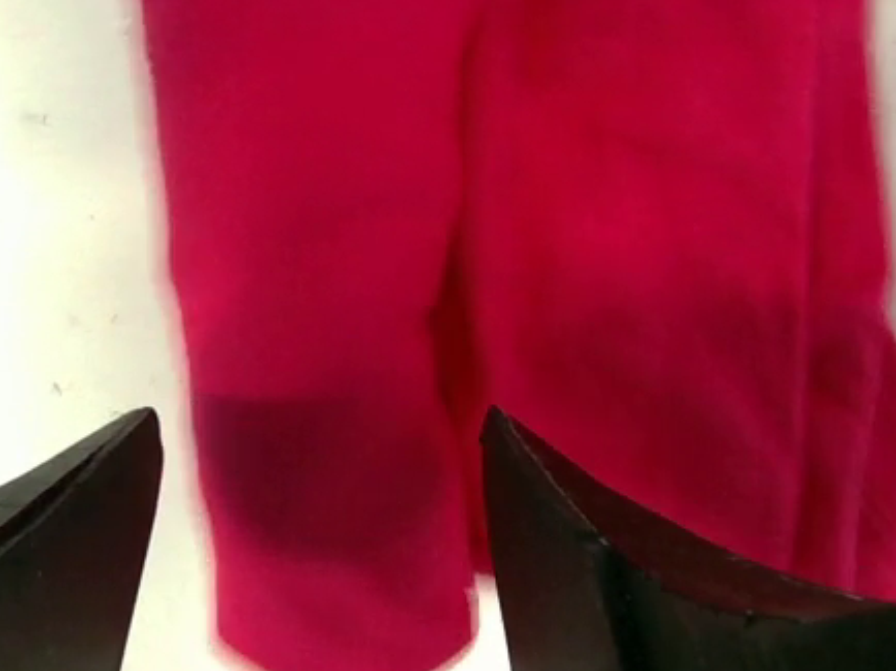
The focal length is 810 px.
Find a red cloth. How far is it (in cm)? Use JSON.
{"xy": [517, 110], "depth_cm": 15.4}
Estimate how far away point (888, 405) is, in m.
0.147
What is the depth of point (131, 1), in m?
0.186
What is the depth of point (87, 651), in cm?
11.0
